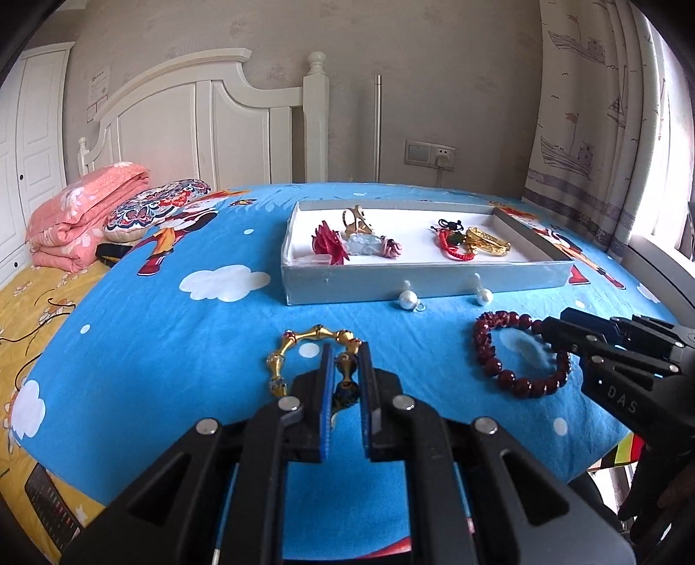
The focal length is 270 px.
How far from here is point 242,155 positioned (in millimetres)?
845

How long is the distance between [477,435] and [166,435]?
0.466 feet

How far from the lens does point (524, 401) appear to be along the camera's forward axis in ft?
0.404

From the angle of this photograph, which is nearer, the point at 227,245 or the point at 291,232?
the point at 291,232

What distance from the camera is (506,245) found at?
0.287 meters

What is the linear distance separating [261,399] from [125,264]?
28.3 centimetres

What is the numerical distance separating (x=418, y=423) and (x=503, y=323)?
0.501 ft

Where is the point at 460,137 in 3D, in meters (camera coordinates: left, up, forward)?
(-0.393, 0.515, 0.761)

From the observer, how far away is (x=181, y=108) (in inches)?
29.26

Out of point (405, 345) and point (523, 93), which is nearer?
point (405, 345)

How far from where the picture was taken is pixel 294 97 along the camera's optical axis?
0.714 m

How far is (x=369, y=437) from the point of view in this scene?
0.064m

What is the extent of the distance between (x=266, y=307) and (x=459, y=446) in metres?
0.167

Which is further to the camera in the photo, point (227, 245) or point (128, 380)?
point (227, 245)

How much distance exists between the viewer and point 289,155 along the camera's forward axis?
0.835 meters

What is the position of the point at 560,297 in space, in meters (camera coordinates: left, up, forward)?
(-0.221, -0.012, 0.212)

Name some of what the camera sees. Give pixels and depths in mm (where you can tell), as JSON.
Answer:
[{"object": "dark red bead bracelet", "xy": [504, 361]}, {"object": "grey tray", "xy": [426, 283], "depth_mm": 201}, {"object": "gold beaded bracelet", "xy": [300, 341]}, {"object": "folded pink quilt", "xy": [83, 213]}, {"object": "curtain", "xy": [604, 131]}, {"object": "white headboard", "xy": [209, 131], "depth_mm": 798}]

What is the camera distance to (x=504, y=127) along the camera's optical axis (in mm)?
705
